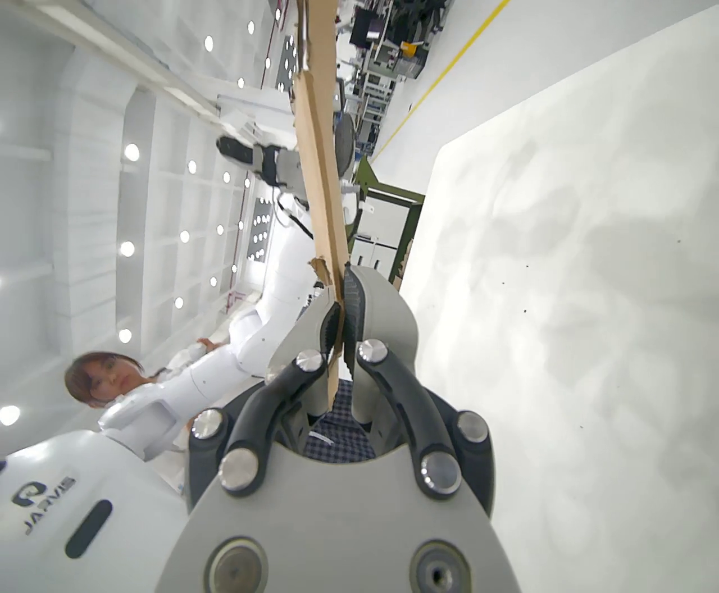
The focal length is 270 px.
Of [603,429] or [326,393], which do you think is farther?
[603,429]

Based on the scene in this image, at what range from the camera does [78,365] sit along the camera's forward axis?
2.334ft

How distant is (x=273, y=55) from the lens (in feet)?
18.30

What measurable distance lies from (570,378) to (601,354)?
0.04 metres

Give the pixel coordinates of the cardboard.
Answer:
(319, 185)

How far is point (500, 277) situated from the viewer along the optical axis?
1.122 feet

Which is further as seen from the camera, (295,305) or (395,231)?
(395,231)

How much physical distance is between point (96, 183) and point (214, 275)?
321.0 cm

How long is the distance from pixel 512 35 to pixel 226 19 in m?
5.47

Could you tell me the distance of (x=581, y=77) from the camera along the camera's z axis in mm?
259

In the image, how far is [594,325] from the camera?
21.1 centimetres

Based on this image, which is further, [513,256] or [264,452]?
[513,256]

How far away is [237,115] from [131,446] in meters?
5.61

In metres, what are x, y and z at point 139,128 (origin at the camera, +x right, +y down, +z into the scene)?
(-3.324, -2.405, 3.920)

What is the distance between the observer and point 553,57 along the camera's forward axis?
109.4cm

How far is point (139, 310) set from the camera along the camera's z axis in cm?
444.2

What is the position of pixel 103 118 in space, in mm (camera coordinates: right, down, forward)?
(-3410, -2246, 3342)

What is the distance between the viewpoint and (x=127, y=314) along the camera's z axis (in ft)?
14.24
